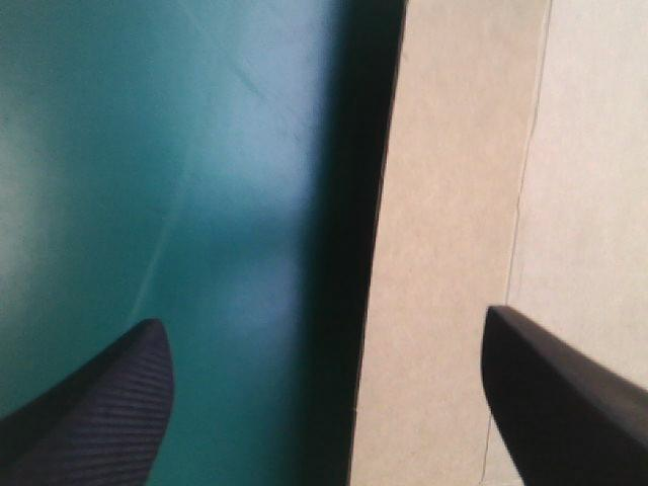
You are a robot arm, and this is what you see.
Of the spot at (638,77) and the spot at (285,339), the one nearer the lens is the spot at (285,339).
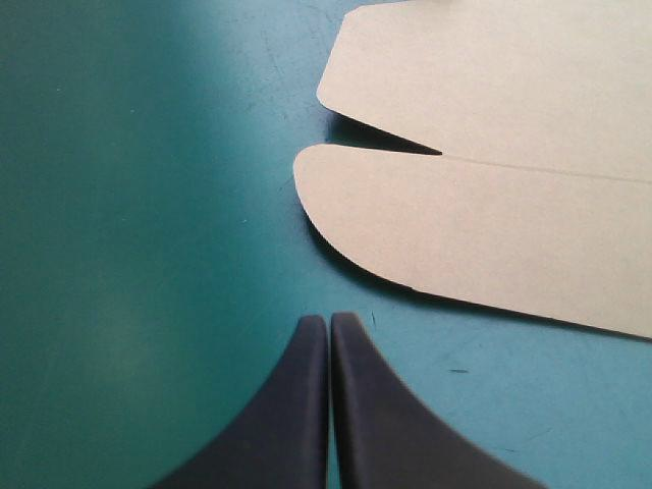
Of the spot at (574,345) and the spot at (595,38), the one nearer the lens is the spot at (574,345).
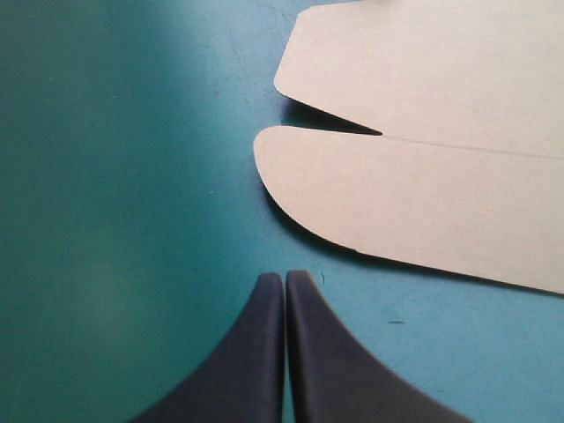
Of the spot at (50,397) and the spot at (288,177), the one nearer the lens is the spot at (50,397).
